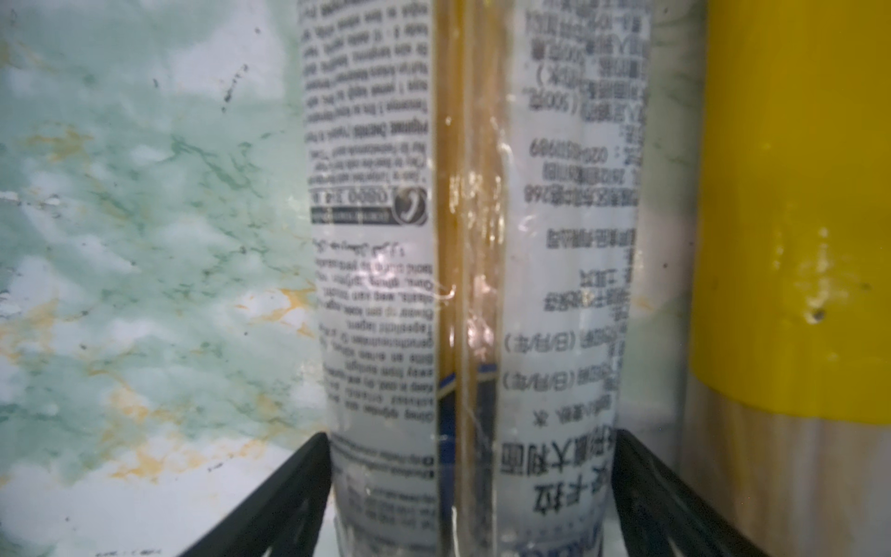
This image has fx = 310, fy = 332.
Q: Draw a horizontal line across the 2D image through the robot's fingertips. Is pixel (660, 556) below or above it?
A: below
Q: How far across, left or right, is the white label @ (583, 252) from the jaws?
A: right by 0.02 m
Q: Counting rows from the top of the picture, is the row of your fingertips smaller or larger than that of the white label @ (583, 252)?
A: larger
